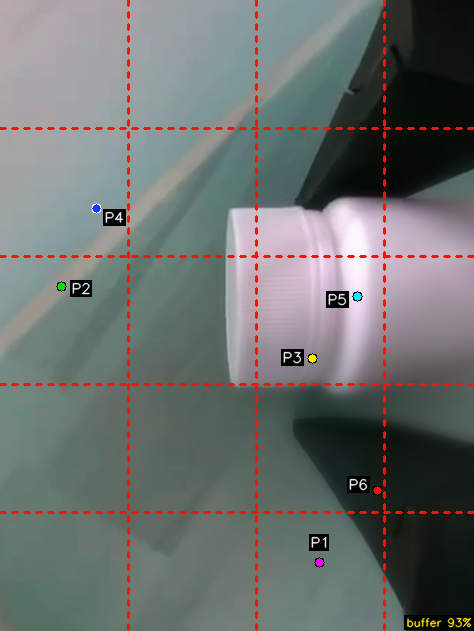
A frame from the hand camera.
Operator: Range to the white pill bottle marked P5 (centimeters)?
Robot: 7.7
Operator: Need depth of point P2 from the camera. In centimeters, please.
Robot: 10.4
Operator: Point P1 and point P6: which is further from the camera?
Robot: point P1
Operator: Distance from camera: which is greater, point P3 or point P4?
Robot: point P4
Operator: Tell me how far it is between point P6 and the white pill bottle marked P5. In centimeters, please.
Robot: 3.2
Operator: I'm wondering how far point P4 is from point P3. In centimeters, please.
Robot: 6.3
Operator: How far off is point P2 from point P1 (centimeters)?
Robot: 9.1
